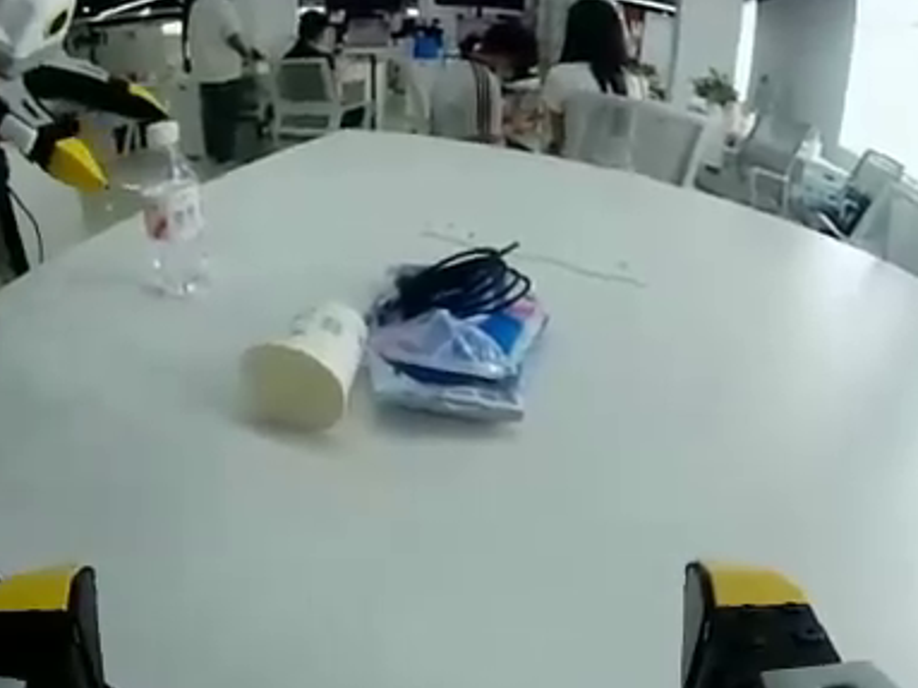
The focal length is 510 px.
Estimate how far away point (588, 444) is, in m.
0.324
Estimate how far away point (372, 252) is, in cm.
57.7
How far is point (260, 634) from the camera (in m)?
0.214
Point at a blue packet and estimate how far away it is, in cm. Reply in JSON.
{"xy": [459, 346], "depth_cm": 36.2}
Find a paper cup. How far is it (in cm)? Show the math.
Location: (303, 370)
Opposite edges: (253, 345), (353, 380)
Size in the image = √((353 - 253)² + (380 - 345)²) = 106 px
Real size ≈ 6.8 cm
Distance from the camera = focal length · real size / size in the image = 510 · 6.8 / 106 = 32.7 cm
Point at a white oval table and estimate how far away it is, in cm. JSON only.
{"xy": [768, 437], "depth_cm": 32.0}
